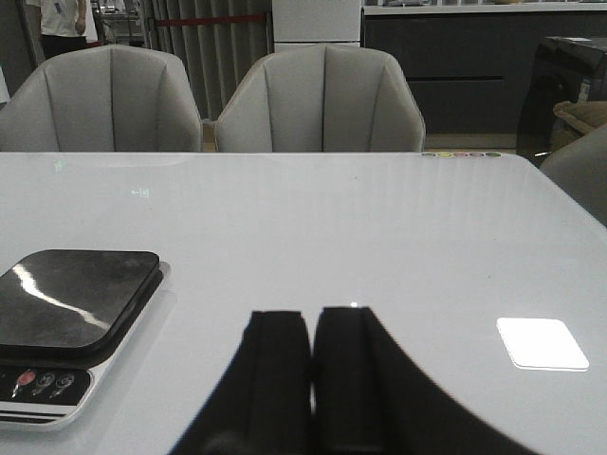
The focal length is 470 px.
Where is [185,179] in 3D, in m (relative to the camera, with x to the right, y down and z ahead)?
(-0.189, -0.060, 0.765)

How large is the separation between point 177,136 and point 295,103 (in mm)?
296

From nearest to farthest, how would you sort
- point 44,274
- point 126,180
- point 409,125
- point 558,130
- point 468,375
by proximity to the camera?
point 468,375 < point 44,274 < point 126,180 < point 409,125 < point 558,130

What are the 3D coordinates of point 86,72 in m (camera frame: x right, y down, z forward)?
(-0.534, -0.359, 1.176)

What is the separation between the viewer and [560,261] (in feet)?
1.673

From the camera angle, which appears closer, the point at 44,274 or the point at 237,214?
the point at 44,274

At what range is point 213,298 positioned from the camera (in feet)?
1.500

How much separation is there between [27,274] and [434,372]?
368 millimetres

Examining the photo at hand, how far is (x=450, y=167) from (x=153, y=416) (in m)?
0.621

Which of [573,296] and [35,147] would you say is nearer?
[573,296]

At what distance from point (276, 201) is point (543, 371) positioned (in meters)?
0.408

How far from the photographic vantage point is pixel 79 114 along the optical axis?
1.179m

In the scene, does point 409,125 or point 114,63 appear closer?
point 409,125

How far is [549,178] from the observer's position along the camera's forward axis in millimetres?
747

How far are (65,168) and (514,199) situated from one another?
29.12 inches

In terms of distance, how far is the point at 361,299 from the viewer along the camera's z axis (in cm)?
45.2

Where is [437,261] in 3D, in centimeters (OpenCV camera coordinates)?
(15.0, 4.9, 51.3)

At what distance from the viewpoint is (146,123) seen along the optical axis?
1169 mm

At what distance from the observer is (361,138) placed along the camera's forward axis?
113.1 cm

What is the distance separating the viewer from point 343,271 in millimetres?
497

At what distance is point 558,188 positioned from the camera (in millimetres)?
693

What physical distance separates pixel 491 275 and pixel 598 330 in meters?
0.106

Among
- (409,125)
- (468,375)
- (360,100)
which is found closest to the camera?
(468,375)
